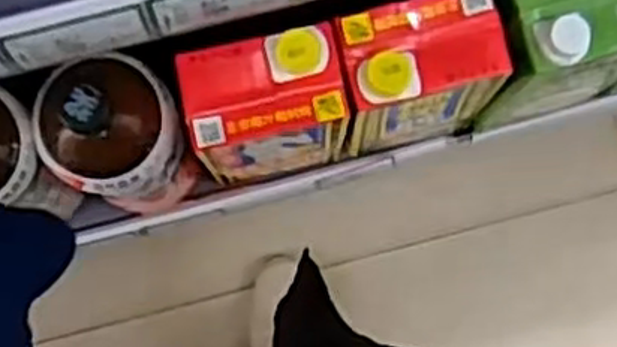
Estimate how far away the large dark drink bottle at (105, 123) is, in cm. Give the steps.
Endpoints: (34, 135), (184, 135)
Actual span: about 9.6 cm
Apparent span = 184 - 34 = 150 px
Focal length: about 990 px
Depth = focal length * actual span / apparent span = 990 * 9.6 / 150 = 63.4 cm
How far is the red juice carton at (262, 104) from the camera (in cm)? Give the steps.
Endpoints: (185, 125), (346, 89)
Actual span: about 10.7 cm
Apparent span = sqrt((346 - 185)^2 + (125 - 89)^2) = 165 px
Depth = focal length * actual span / apparent span = 990 * 10.7 / 165 = 64.2 cm
